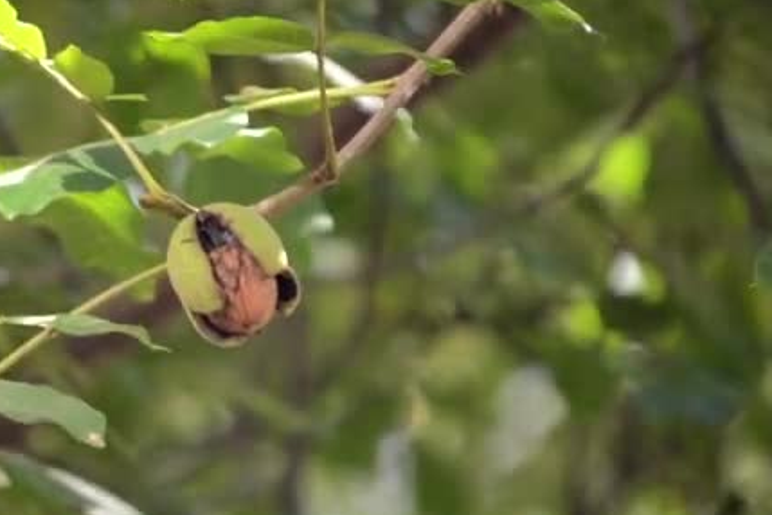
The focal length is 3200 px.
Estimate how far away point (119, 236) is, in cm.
119.1
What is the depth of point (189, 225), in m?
1.04
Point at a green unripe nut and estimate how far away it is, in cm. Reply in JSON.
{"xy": [231, 272], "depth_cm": 103.3}
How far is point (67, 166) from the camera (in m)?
1.09
